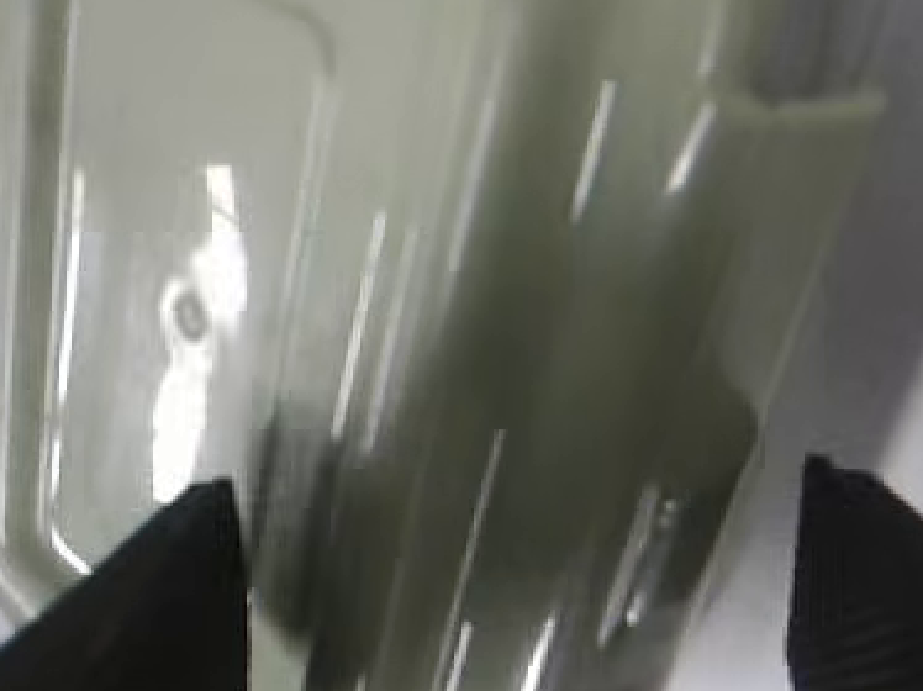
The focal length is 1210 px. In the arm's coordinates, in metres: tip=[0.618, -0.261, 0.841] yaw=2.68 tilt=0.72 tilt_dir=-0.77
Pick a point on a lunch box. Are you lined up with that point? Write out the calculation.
Lunch box: pixel (405, 206)
Where the gripper would land, going straight down: (521, 559)
Error right in the picture ≈ -0.005 m
Error up in the picture ≈ 0.037 m
Picture right, in the arm's axes = (cos(yaw), sin(yaw)) = (cos(2.68), sin(2.68)) = (-0.895, 0.445)
Picture up, in the arm's axes = (-sin(yaw), cos(yaw)) = (-0.445, -0.895)
Move = error right × picture right + error up × picture up = -0.005 × (-0.895, 0.445) + 0.037 × (-0.445, -0.895) = (-0.012, -0.035) m
New position = tip + move = (0.618, -0.261) + (-0.012, -0.035) = (0.606, -0.296) m
Length of the move = √((-0.012)² + (-0.035)²) = 0.037 m
Lined up (within 0.02 m)? 0.037 ≥ 0.02, so no
